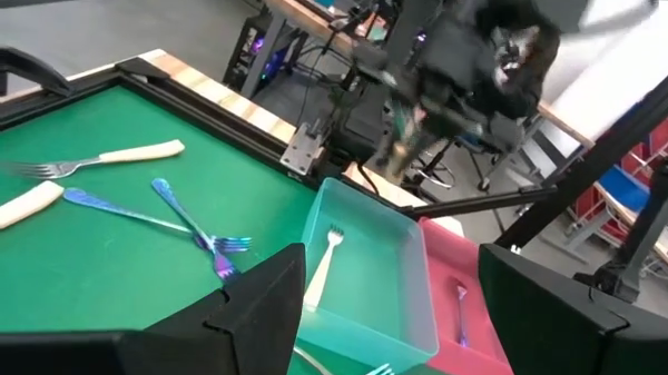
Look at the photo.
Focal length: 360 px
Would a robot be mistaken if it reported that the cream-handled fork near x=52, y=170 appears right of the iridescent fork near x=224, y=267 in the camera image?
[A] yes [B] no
A
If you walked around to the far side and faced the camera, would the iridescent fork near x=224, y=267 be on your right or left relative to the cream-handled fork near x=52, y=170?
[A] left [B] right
A
